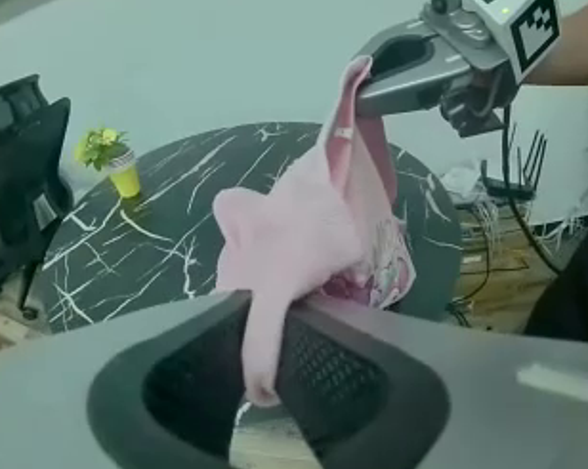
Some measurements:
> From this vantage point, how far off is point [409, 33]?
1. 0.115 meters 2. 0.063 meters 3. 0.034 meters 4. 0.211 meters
4
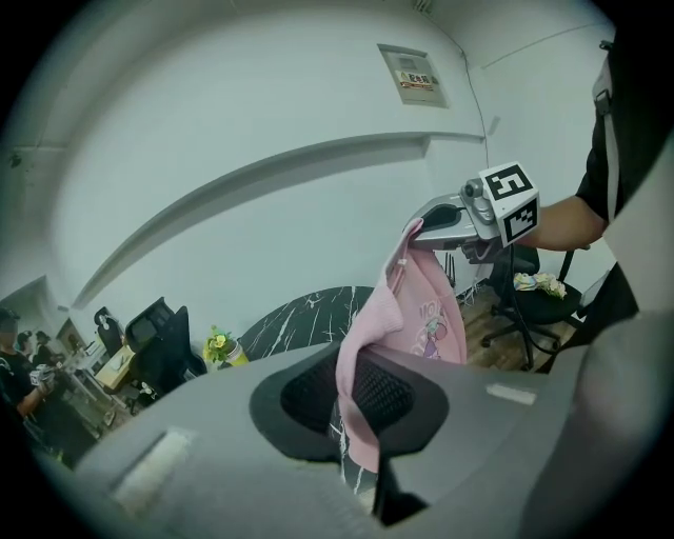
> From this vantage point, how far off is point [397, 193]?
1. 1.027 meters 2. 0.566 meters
1
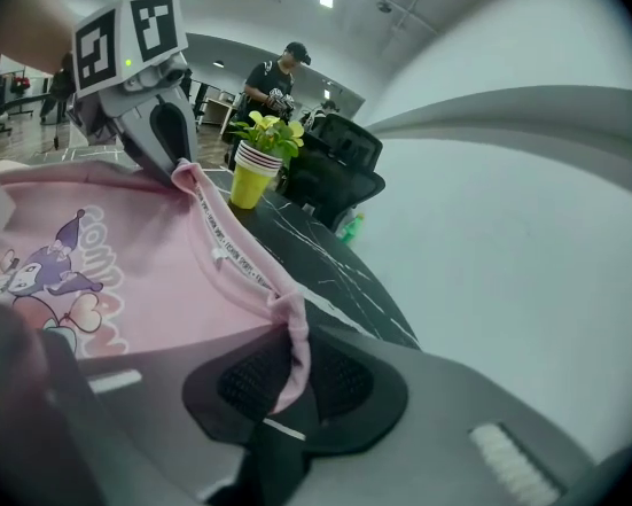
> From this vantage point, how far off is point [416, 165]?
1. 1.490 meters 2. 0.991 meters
2
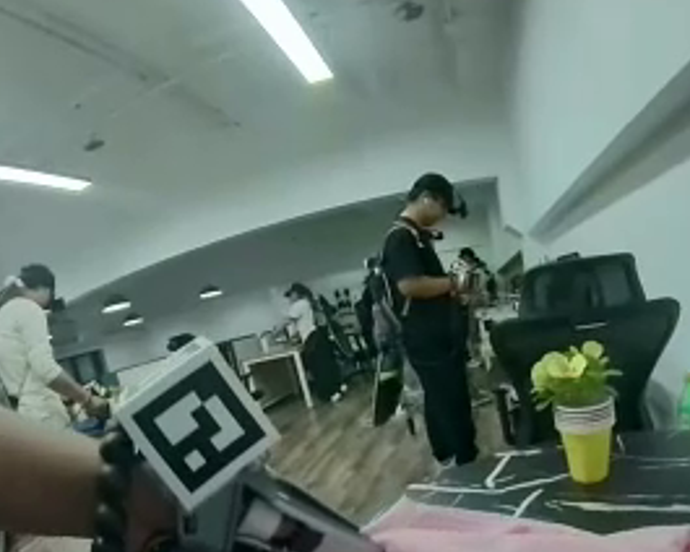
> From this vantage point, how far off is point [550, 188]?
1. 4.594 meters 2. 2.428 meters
2
